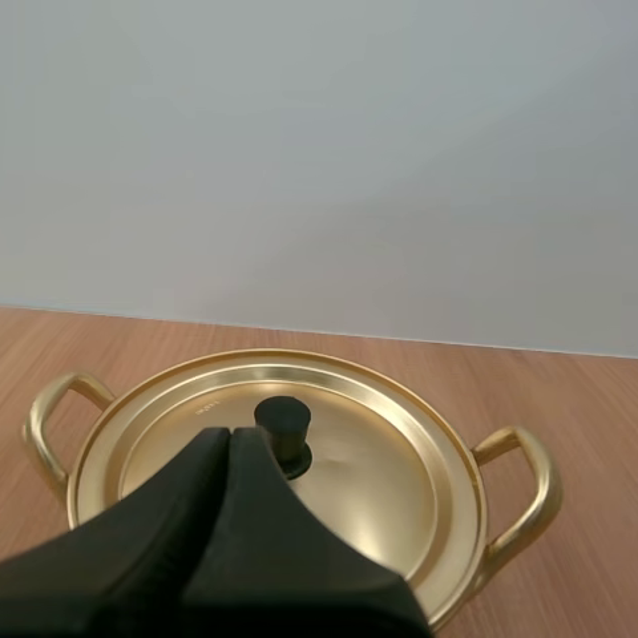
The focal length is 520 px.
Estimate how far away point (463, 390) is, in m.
0.391
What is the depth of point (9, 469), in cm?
29.4
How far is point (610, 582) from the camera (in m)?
0.258
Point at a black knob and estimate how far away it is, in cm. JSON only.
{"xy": [282, 418], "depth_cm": 21.2}
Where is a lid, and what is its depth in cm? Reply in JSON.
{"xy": [391, 479], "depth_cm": 22.2}
